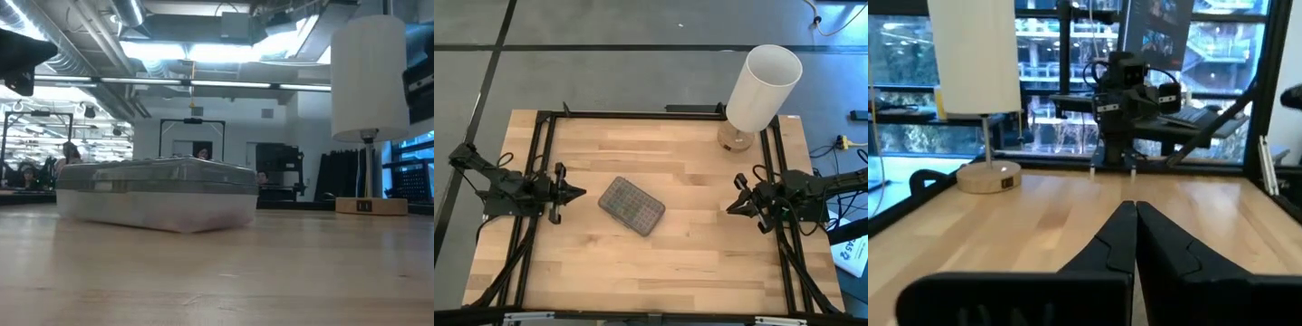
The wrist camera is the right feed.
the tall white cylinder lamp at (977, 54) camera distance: 564 millimeters.
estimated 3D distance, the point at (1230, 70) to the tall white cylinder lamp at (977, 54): 2807 millimeters.
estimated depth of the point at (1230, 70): 2748 millimeters.
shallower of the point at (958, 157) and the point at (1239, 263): The point at (1239, 263).
